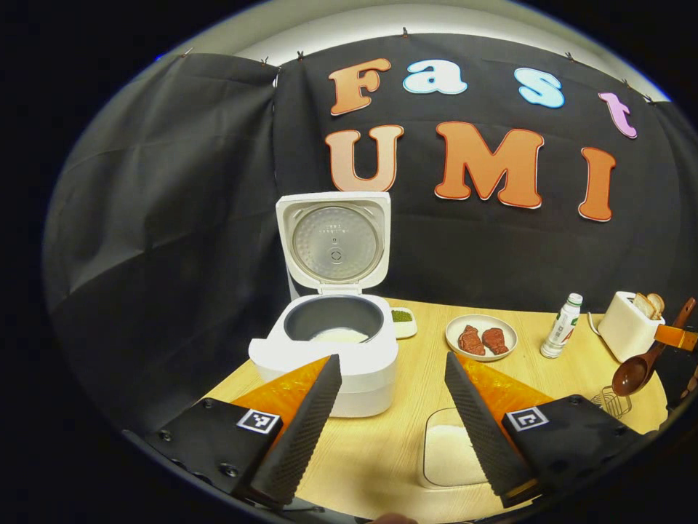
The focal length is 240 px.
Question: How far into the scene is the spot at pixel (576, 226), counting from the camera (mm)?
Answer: About 458 mm.

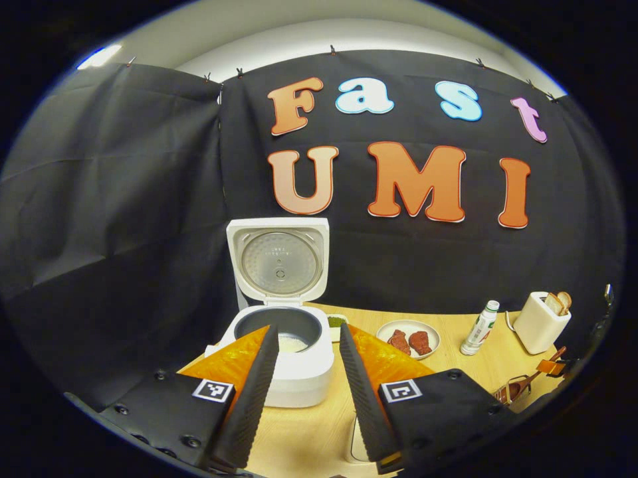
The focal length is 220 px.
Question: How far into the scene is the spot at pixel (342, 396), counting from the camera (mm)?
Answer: About 356 mm.

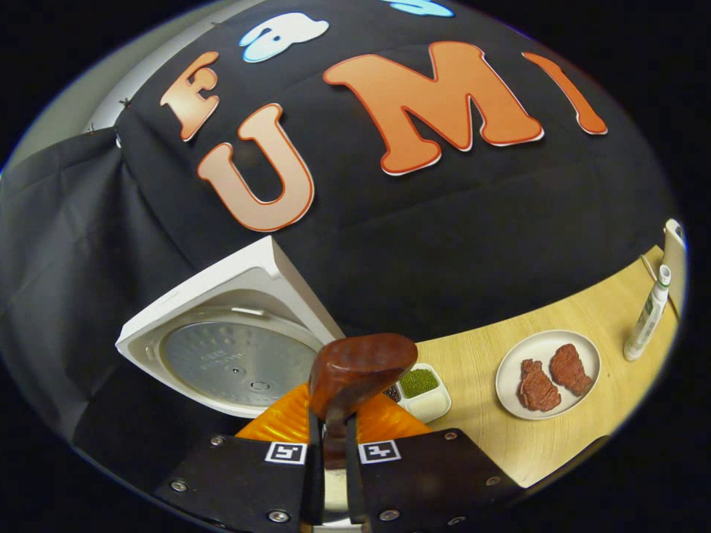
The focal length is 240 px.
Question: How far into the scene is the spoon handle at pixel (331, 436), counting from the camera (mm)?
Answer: About 80 mm.

